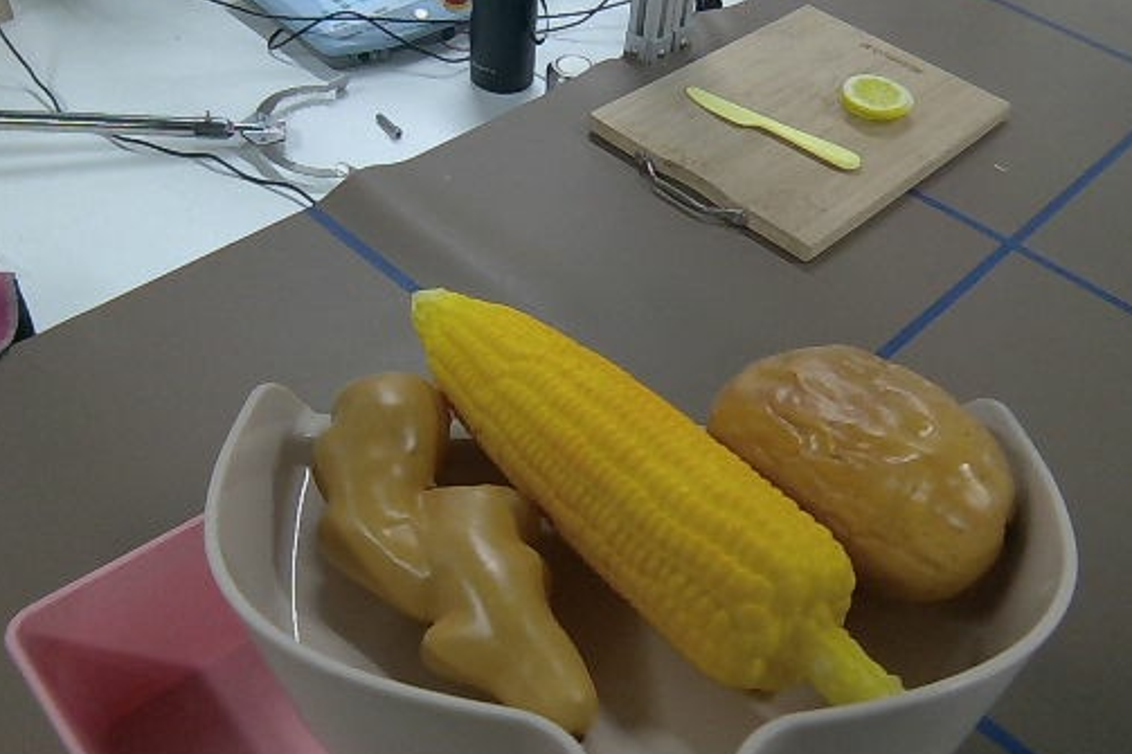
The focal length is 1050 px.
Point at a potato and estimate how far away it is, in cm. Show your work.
Position in the image: (865, 442)
Edges: (777, 355), (982, 573)
Span in the image = sqrt((982 - 777)^2 + (573 - 355)^2) = 299 px
Physical span: about 7.1 cm
Depth = focal length * physical span / span in the image = 1050 * 7.1 / 299 = 24.9 cm
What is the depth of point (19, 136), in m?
0.99
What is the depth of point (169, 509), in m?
0.61
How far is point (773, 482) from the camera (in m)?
0.25
